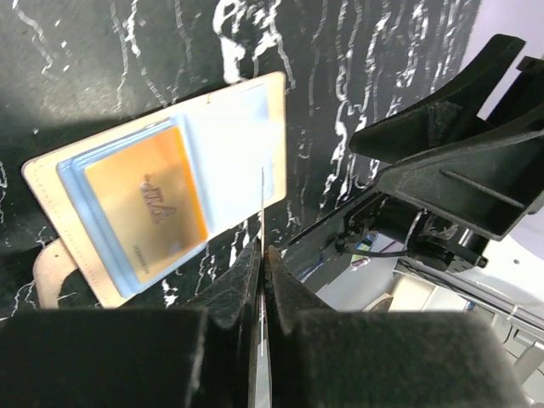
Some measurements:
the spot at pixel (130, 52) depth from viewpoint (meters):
0.156
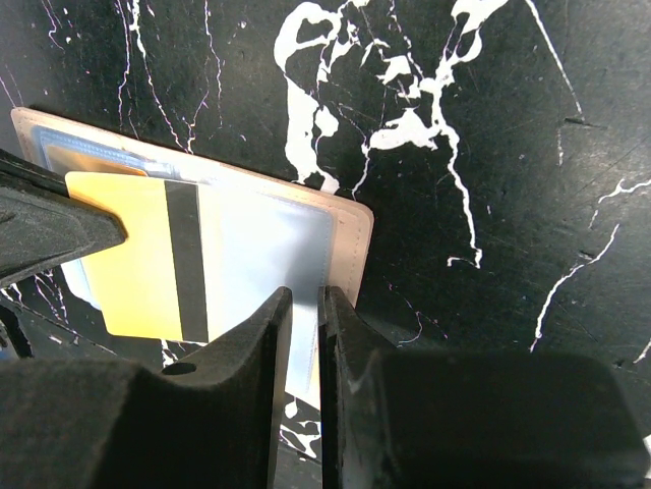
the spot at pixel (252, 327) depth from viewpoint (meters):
0.098
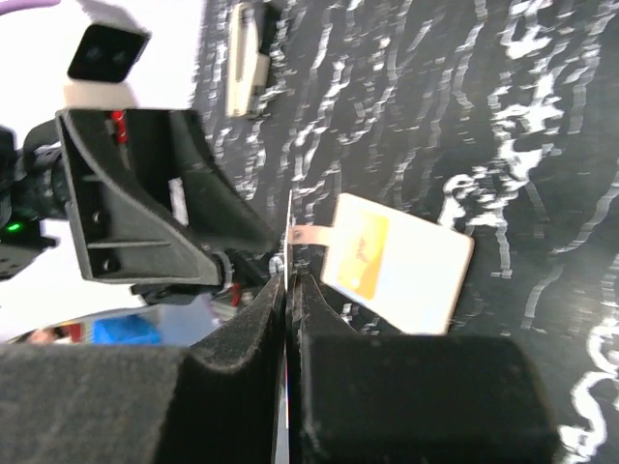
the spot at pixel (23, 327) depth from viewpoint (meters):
0.444
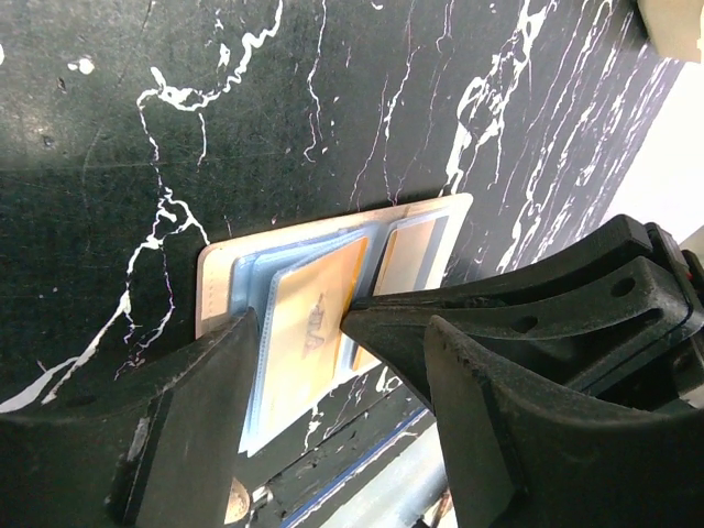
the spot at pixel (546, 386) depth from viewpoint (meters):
0.085
